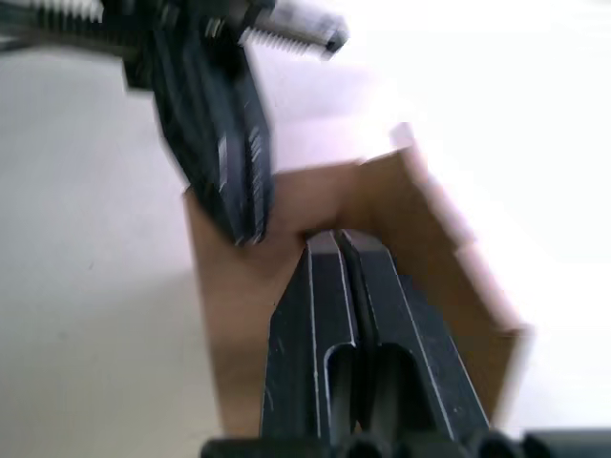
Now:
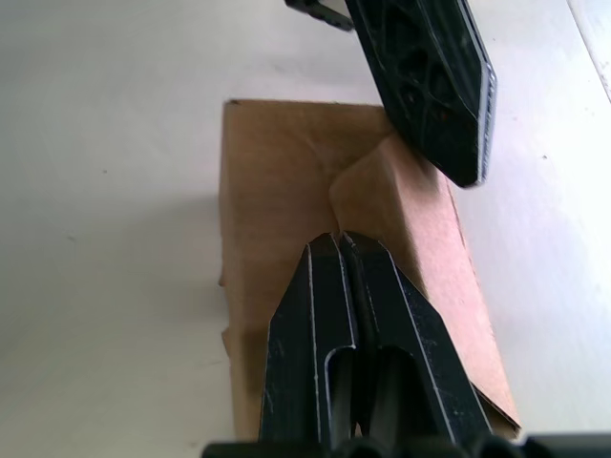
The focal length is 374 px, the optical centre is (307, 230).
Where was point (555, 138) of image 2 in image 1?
[505, 159]
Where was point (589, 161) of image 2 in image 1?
[542, 173]
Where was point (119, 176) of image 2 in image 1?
[105, 269]
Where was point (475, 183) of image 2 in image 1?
moved
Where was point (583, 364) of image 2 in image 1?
[578, 372]
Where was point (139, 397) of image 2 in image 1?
out of view
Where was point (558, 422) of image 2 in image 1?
hidden
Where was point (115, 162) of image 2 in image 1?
[100, 258]
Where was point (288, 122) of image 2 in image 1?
hidden
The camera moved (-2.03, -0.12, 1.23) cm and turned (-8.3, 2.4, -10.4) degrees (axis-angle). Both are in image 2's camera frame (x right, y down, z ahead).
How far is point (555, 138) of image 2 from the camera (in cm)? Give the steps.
Match in image 1: (505, 159)
Lens distortion: small
Corrected for the turn = (505, 159) rotated by (8.3, -2.4, 10.4) degrees = (506, 140)
Disparity in x = 506 - 555 = -49 px
Pixels from centre = 506 - 307 = 199 px
Depth = (focal length × move right - pixels from centre × move ahead) / disparity = (374 × (-2.03) - 199 × 1.23) / (-49) = (-759.22 - 244.77) / (-49) = -1003.99 / (-49) = 20.5 cm
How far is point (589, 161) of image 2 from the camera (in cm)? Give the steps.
Match in image 1: (542, 173)
Lens distortion: small
Corrected for the turn = (542, 173) rotated by (8.3, -2.4, 10.4) degrees = (537, 161)
Disparity in x = 537 - 589 = -52 px
Pixels from centre = 537 - 307 = 230 px
Depth = (focal length × move right - pixels from centre × move ahead) / disparity = (374 × (-2.03) - 230 × 1.23) / (-52) = (-759.22 - 282.9) / (-52) = -1042.12 / (-52) = 20.0 cm
